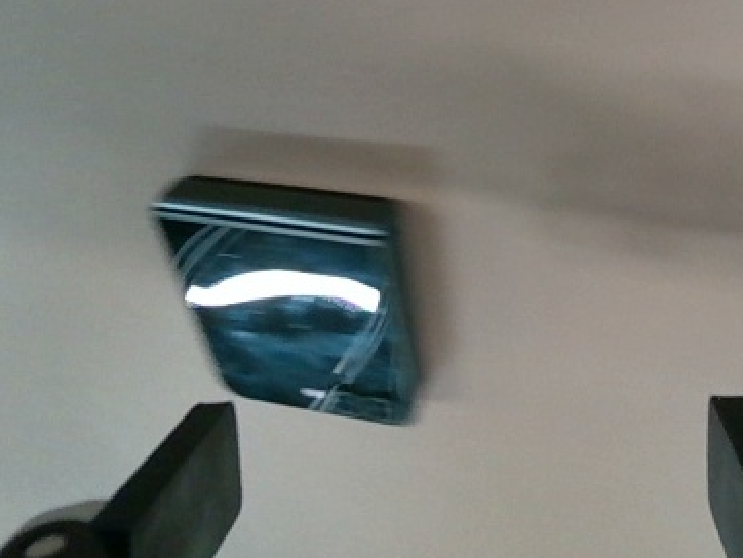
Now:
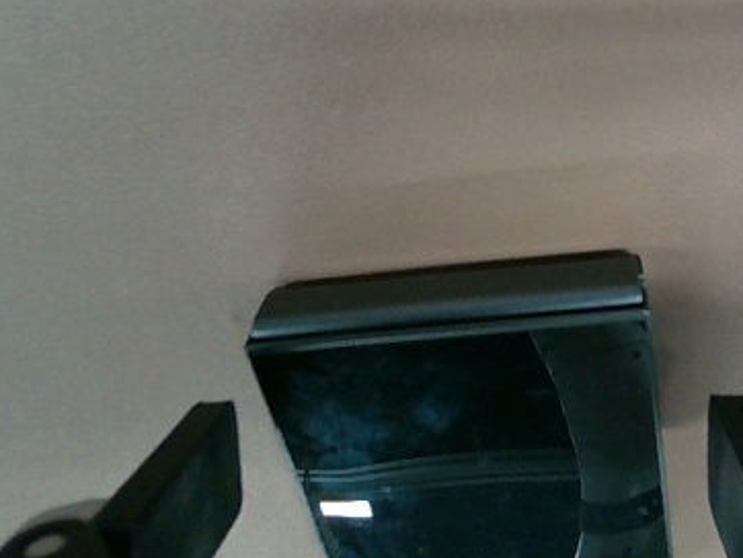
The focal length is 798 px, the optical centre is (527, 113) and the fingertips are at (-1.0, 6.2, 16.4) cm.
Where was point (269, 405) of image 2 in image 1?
[164, 250]
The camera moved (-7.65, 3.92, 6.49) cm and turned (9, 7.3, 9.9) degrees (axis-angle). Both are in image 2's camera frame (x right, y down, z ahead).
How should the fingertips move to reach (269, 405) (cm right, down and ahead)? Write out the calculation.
In image 1: (164, 250)
Lens distortion: small
With the camera's turn undone = (164, 250) rotated by (-9, -7.3, -9.9) degrees = (56, 477)
Disparity in x = 56 − 269 = -213 px
Pixels from centre = 56 − 527 = -471 px
Depth = (focal length × move right − pixels from centre × move ahead) ÷ disparity = (798 × (-7.65) − (-471) × 6.49) ÷ (-213) = (-6104.7 − (-3056.79)) ÷ (-213) = -3047.91 ÷ (-213) = 14.3 cm
Right of the camera = (x − centre x) × depth ÷ focal length = (269 − 527) × 14.3 ÷ 798 = -4.6 cm
Down from the camera = (y − centre y) × depth ÷ focal length = (405 − 113) × 14.3 ÷ 798 = 5.2 cm
Offset = (right, down, depth) − fingertips = (-4.6, 5.2, 14.3) − (-1.0, 6.2, 16.4) = (-3.6, -1.0, -2.1) cm
If I closed now, would that point be between the fingertips? maybe
